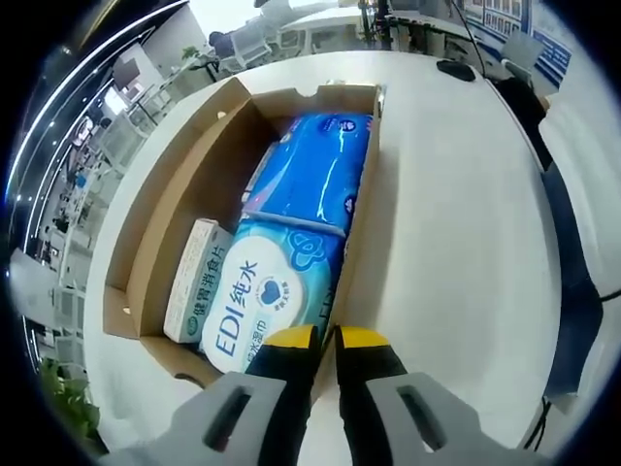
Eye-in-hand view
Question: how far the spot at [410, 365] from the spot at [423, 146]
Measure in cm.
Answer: about 25.2 centimetres

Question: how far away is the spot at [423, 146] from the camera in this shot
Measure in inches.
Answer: about 8.9 inches

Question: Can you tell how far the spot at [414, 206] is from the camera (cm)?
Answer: about 19.9 centimetres

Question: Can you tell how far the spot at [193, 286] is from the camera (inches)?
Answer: about 5.7 inches

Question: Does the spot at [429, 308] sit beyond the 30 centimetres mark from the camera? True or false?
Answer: false

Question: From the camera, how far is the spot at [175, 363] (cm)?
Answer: about 10.3 centimetres

